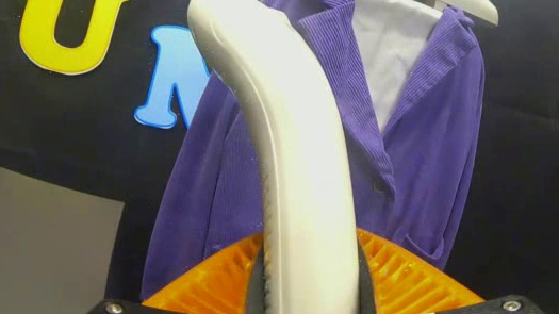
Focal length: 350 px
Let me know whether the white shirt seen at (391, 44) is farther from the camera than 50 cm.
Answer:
nope
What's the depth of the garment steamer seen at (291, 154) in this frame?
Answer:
11.9 cm
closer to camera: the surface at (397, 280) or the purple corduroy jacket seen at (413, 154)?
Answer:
the surface at (397, 280)
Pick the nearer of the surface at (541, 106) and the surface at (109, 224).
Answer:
the surface at (109, 224)
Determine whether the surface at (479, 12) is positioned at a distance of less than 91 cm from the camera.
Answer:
yep
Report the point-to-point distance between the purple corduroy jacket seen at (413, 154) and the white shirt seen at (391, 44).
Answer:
16.0 cm
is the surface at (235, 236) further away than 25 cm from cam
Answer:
yep
